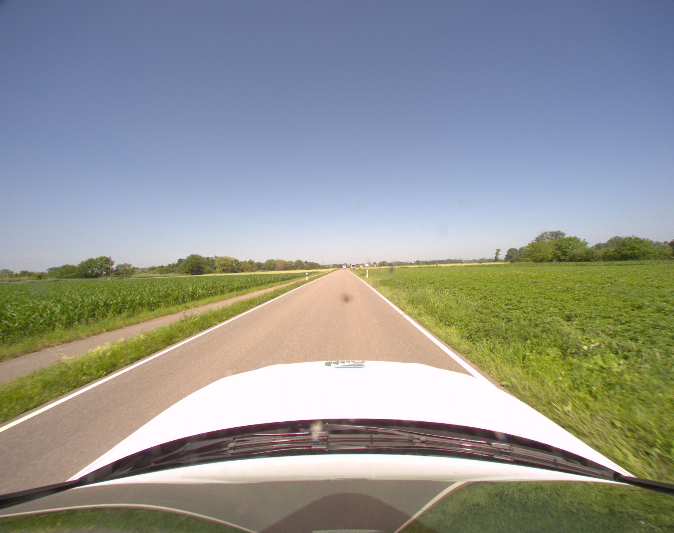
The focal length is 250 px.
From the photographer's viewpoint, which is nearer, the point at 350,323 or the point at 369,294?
the point at 350,323

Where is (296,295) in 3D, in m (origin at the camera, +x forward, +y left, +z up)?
(14.11, 2.56, -1.70)

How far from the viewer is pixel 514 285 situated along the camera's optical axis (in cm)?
1460

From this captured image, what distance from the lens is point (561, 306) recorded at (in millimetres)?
8161

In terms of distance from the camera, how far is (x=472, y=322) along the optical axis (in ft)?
17.4

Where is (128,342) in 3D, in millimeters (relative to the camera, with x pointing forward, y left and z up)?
(5496, 4651, -1671)

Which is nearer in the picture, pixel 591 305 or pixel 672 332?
pixel 672 332

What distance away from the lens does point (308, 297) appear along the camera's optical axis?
42.4ft

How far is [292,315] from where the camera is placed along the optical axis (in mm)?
8064

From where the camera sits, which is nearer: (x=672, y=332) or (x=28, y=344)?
(x=672, y=332)

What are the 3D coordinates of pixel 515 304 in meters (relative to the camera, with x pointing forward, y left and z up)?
(8.85, -6.09, -1.36)

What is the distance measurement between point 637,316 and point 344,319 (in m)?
7.59

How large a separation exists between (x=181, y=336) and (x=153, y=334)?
655mm

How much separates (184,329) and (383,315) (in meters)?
5.48

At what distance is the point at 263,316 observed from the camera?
844 centimetres

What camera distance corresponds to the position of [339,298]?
11910 mm

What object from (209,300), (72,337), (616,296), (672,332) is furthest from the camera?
(209,300)

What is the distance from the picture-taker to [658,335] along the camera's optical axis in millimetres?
4347

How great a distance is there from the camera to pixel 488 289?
516 inches

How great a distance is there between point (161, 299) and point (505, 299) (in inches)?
622

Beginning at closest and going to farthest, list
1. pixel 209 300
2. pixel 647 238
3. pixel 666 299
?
1. pixel 666 299
2. pixel 209 300
3. pixel 647 238

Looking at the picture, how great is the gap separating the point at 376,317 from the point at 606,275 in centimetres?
2312

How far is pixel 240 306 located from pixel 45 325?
18.3ft
